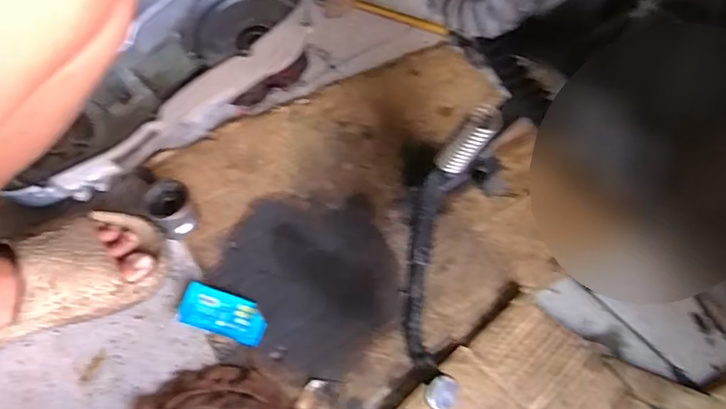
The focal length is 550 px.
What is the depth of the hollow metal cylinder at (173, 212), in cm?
60.7
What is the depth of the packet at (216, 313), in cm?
56.2
